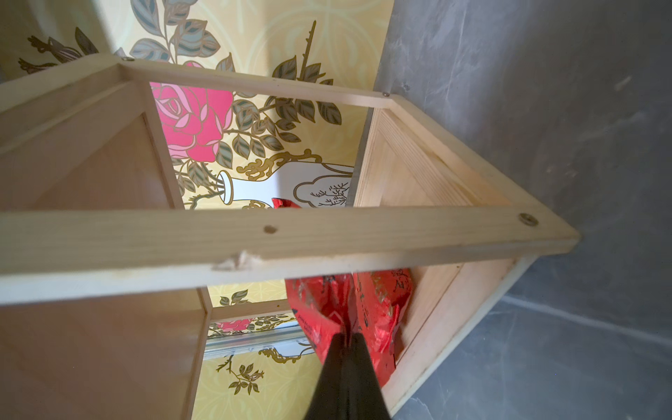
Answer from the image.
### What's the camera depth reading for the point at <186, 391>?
Looks like 25.9 centimeters.

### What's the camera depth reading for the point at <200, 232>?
Looks like 6.7 centimeters.

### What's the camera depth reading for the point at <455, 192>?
Looks like 13.6 centimeters.

